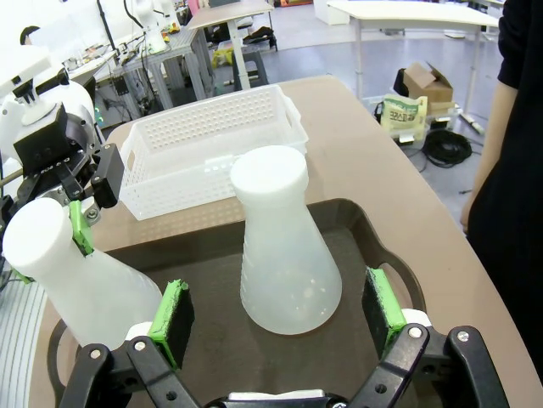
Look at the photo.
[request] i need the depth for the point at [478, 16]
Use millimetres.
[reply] 1413 millimetres
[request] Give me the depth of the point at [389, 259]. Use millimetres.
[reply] 303 millimetres
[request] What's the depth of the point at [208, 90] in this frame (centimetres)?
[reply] 257.0 centimetres
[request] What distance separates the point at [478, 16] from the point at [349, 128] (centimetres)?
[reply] 189.6 centimetres
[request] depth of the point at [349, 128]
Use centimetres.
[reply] 53.8 centimetres
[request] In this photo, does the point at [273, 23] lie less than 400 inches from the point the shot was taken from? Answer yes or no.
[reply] Yes
